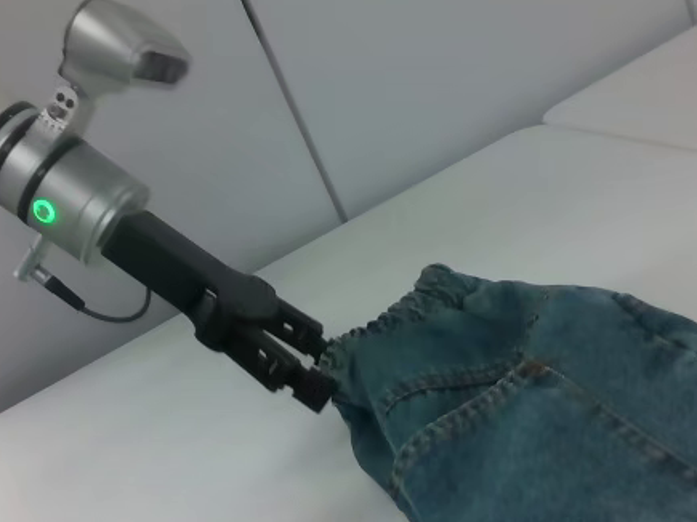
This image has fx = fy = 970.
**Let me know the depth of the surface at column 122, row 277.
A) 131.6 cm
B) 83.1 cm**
B) 83.1 cm

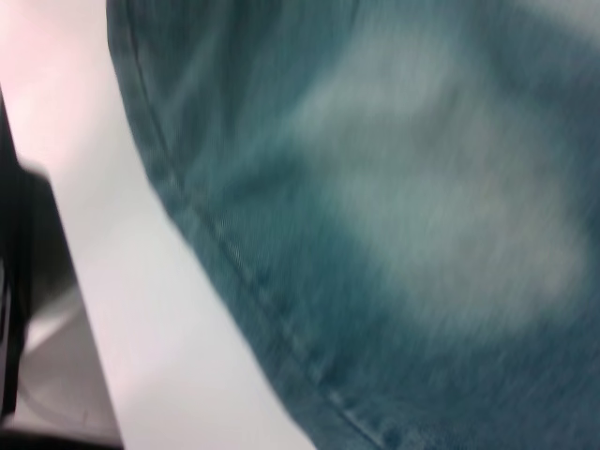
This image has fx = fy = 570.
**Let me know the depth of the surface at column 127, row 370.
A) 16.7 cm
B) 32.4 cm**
B) 32.4 cm

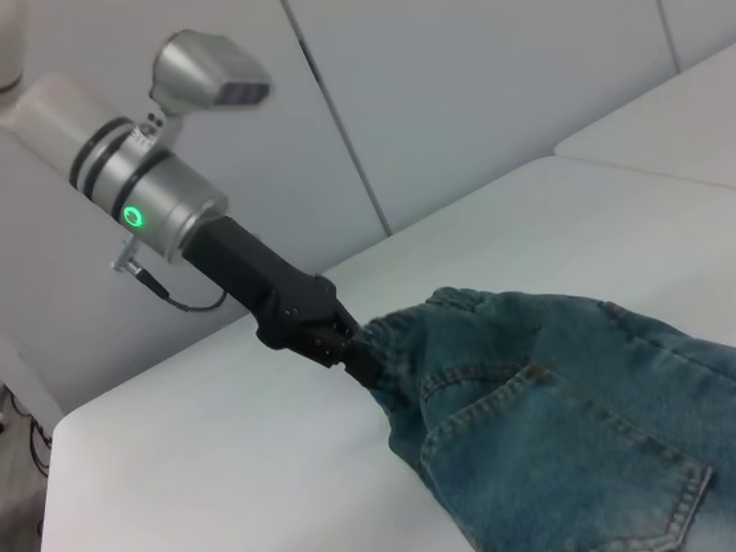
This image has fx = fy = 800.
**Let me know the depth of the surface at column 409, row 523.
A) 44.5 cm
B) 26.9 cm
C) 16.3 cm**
A) 44.5 cm

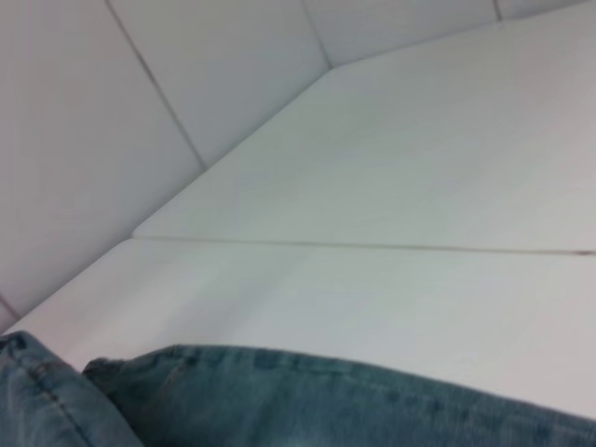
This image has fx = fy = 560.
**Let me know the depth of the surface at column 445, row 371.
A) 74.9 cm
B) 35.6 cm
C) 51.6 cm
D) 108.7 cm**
B) 35.6 cm

